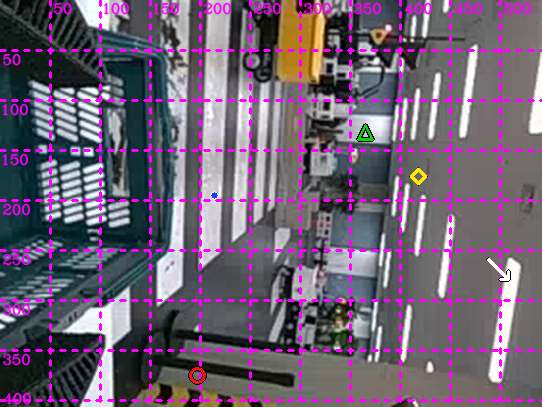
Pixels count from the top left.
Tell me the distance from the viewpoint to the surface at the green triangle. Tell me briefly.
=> Somewhere near 13.20 metres.
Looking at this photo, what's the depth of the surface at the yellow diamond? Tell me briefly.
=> 9.07 metres from the camera.
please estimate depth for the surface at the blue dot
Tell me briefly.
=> Roughly 3.47 metres.
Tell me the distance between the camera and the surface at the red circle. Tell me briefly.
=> Close to 2.58 metres.
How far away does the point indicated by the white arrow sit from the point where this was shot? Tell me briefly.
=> 3.87 metres.
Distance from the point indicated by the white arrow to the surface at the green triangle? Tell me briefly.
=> ~9.81 metres
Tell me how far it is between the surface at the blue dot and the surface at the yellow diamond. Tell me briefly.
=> Estimated: 6.72 metres.
